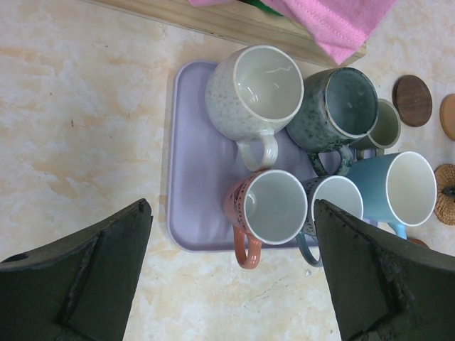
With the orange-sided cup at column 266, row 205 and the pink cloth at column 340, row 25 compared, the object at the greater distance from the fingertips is the orange-sided cup.
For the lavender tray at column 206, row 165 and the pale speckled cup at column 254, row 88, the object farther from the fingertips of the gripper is the pale speckled cup.
